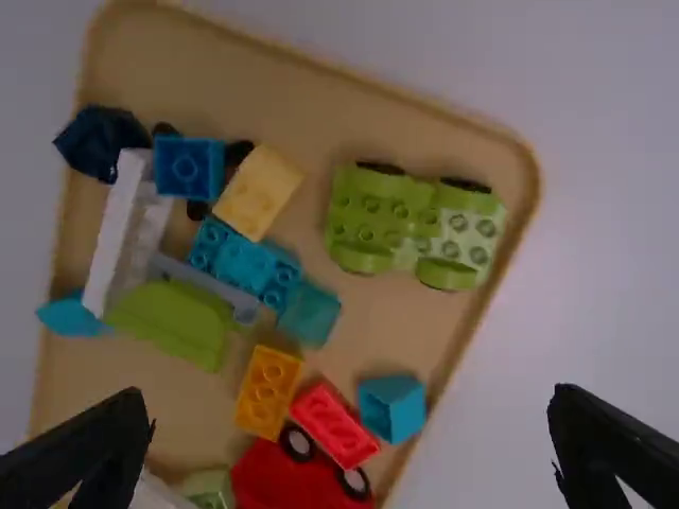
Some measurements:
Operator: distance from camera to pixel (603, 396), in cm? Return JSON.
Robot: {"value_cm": 27.8}
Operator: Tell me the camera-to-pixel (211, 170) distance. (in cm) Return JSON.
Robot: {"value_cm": 22.6}
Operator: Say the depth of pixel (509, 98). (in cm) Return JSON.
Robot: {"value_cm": 23.2}
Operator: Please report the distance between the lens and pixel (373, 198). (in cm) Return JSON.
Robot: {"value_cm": 22.5}
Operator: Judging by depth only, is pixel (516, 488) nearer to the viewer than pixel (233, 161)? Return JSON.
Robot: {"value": false}
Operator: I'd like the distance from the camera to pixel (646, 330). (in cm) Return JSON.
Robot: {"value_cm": 26.3}
